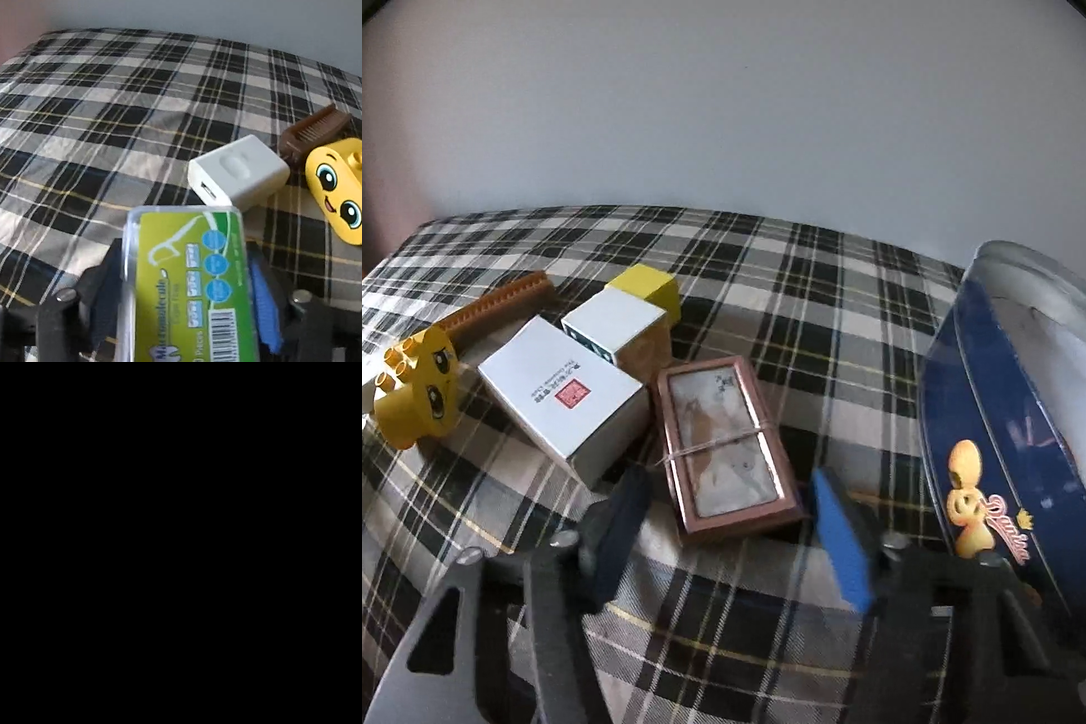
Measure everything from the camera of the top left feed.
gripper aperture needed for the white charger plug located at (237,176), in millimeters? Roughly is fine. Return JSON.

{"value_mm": 53}

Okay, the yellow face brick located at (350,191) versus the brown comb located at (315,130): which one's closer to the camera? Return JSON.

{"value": "yellow face brick"}

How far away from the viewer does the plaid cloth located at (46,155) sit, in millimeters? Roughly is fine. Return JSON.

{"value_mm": 162}

